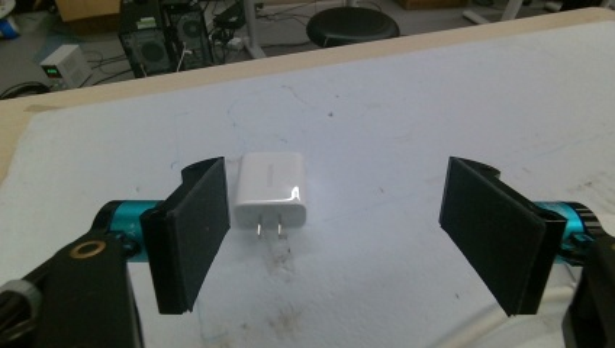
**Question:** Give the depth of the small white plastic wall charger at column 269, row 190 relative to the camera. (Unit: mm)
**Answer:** 204

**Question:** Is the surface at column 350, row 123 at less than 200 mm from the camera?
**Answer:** no

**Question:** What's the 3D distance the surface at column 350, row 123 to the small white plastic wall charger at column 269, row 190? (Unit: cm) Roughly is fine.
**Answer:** 13

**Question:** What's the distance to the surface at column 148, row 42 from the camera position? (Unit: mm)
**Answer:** 1238

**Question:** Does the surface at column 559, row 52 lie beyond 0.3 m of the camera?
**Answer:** yes

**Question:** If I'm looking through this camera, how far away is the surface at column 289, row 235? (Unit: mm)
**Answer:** 215

